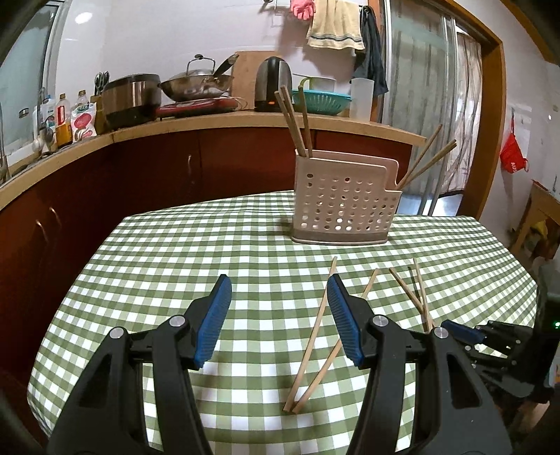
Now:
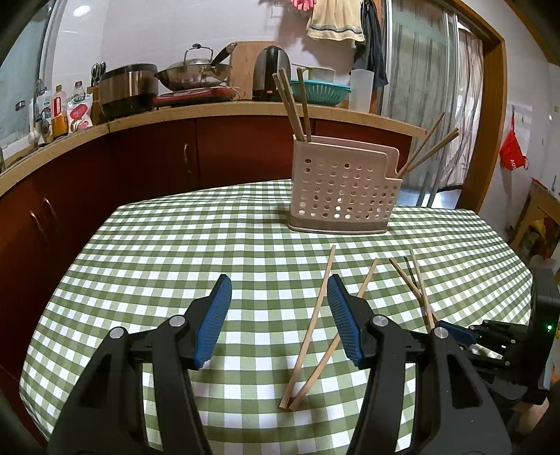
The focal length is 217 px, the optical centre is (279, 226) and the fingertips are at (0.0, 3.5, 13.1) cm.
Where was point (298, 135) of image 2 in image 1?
[299, 150]
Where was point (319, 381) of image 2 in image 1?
[321, 385]
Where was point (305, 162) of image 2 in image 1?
[307, 177]
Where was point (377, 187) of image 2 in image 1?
[377, 200]
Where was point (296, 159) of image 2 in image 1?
[298, 174]
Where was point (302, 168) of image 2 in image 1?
[304, 182]
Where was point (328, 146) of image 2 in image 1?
[329, 161]
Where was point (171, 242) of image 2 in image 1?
[178, 254]
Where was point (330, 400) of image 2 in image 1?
[331, 403]
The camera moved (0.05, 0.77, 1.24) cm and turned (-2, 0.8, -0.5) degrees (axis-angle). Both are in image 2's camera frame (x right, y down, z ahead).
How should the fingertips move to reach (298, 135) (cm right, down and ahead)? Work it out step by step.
Same point in image 1: (299, 150)
Lens distortion: small
Without the rotation = (299, 150) rotated by (2, -0.8, 0.5) degrees = (297, 142)
Parallax in y = 142 - 135 = 7 px, too small to triangulate
Estimated depth ≈ 27.3 cm
Right of the camera ≈ 2.5 cm
Down from the camera ≈ -12.1 cm
Offset = (right, down, depth) - fingertips = (2.5, -12.1, 27.3) - (0.0, 3.5, 13.1) = (2.5, -15.6, 14.2) cm
Would the fingertips close on that exact spot? no
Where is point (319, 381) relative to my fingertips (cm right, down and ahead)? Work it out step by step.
Same point in image 1: (321, 385)
Lens distortion: too large to triangulate
Estimated depth ≈ 15.7 cm
Right of the camera ≈ 3.6 cm
Down from the camera ≈ 14.1 cm
Offset = (right, down, depth) - fingertips = (3.6, 14.1, 15.7) - (0.0, 3.5, 13.1) = (3.6, 10.6, 2.6) cm
Would the fingertips close on that exact spot? no
